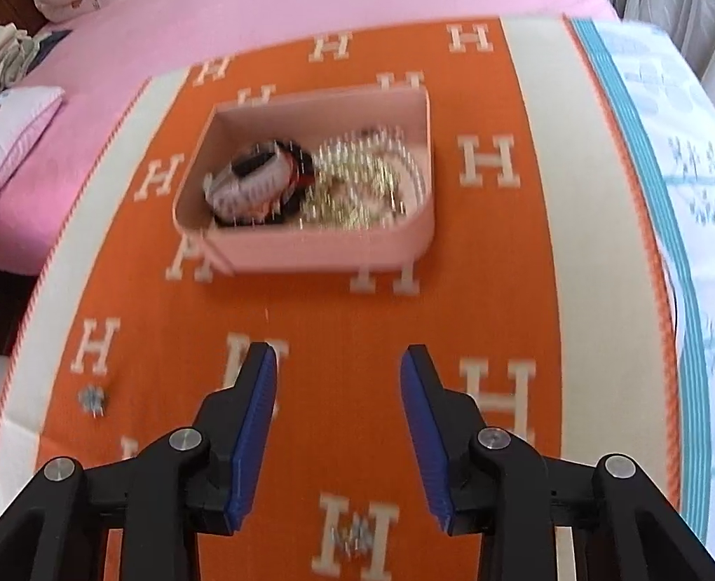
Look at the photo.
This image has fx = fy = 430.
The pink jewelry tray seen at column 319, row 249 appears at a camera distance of 31.3 cm.
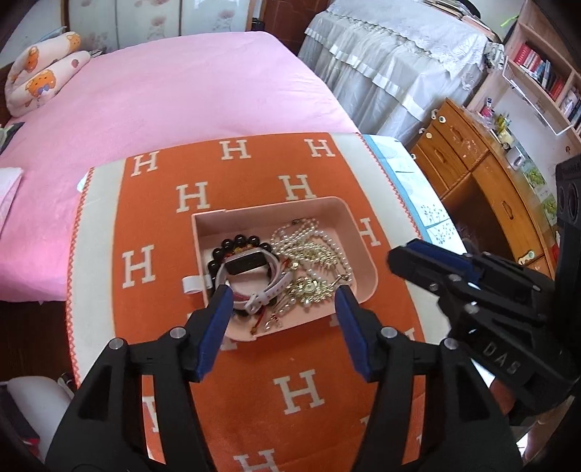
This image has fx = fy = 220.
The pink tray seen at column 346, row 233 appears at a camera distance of 29.9 cm.
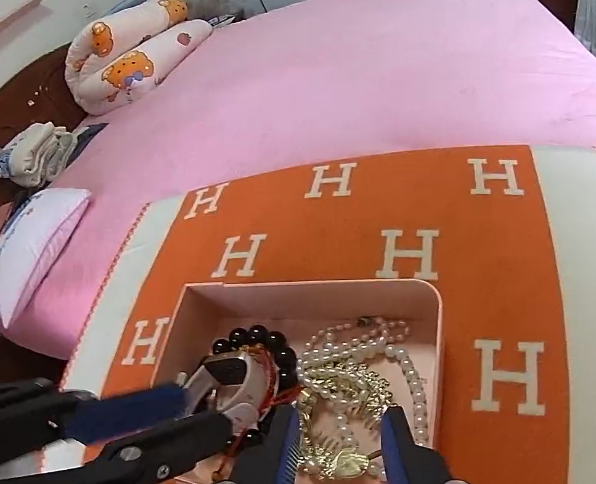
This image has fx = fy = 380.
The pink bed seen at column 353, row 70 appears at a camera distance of 96.6 cm.
